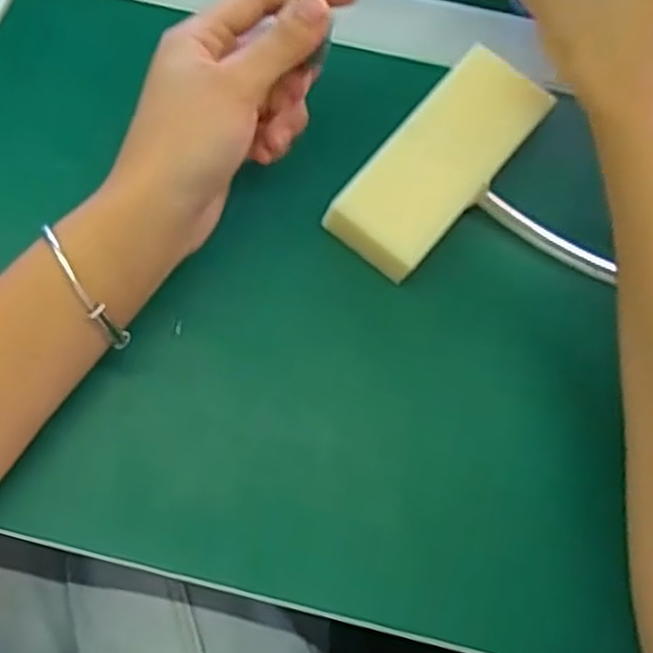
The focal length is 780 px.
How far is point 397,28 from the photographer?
438mm

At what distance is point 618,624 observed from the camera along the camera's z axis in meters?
0.356

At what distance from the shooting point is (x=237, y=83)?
12.45 inches

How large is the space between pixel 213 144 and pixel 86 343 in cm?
10.0

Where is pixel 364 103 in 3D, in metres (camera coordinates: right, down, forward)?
(0.015, -0.122, 0.442)

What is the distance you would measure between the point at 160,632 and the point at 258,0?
0.332 m

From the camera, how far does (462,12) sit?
0.441 meters

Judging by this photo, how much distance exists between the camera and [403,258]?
0.393m

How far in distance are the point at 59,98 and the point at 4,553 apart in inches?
11.62

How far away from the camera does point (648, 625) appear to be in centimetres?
34.6

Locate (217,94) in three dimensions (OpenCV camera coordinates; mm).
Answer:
(-46, -94, 313)

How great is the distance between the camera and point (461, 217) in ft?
1.377

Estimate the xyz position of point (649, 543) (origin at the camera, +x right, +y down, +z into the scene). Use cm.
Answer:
(12.4, 8.8, 35.5)

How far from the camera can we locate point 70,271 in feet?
0.987

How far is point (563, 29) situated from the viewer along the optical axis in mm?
390
